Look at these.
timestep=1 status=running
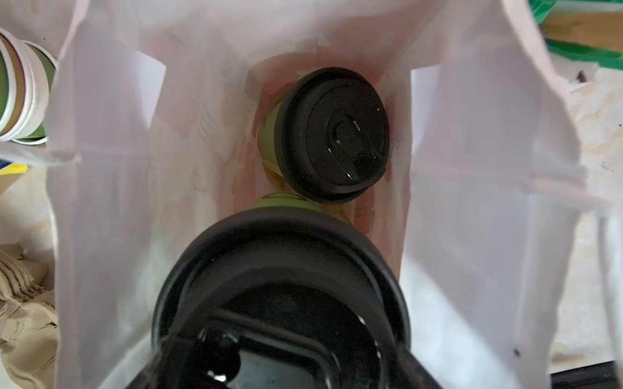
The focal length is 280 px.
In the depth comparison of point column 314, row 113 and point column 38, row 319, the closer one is point column 314, row 113.
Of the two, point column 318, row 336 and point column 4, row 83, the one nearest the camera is point column 318, row 336.
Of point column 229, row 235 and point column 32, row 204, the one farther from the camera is point column 32, row 204.
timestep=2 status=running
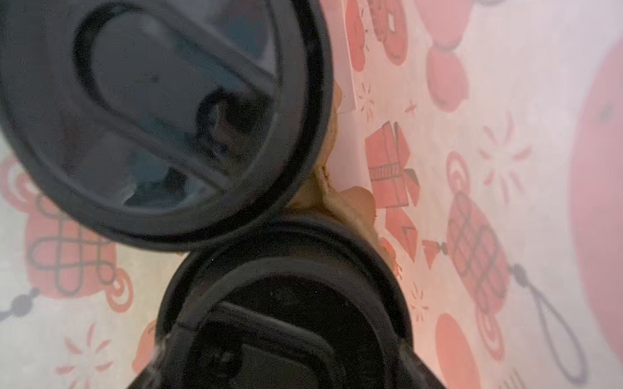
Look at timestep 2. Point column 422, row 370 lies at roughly 7 cm from the camera.
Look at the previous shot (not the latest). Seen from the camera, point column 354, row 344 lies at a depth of 8 cm.
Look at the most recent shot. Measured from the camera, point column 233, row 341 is 8 cm away.
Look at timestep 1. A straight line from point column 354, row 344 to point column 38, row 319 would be 43 cm long.
